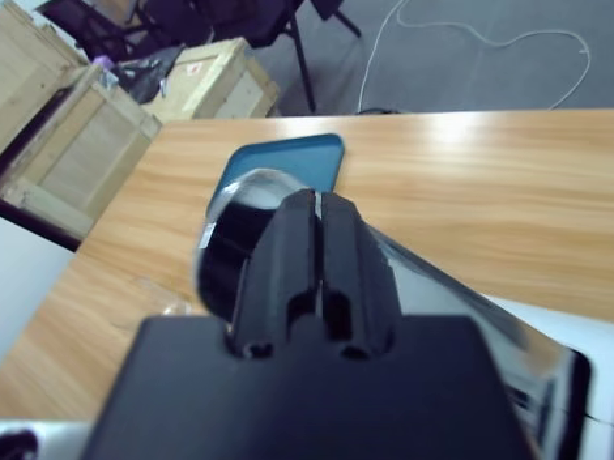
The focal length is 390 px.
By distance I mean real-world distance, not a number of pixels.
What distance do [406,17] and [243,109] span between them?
1.121 metres

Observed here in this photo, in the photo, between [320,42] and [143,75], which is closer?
[143,75]

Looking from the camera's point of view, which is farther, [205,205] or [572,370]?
[205,205]

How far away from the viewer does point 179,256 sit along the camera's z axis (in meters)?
0.660

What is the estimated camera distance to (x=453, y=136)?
518mm

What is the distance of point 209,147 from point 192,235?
220 mm

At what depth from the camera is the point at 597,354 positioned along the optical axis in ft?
0.503

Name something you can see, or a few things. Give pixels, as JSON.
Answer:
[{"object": "lever", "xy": [453, 298]}]

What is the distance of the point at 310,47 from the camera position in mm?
2244

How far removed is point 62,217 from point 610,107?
5.426 feet

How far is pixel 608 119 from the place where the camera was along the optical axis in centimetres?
42.8

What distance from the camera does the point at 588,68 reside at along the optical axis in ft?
4.353

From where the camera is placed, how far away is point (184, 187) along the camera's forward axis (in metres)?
0.762

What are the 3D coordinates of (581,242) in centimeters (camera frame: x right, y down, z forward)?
(26.9, 1.2, 37.8)

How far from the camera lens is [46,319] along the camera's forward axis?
754mm

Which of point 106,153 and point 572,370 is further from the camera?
point 106,153

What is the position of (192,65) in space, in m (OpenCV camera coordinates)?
(-0.432, -0.620, 1.457)

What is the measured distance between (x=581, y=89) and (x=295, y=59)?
1461 millimetres
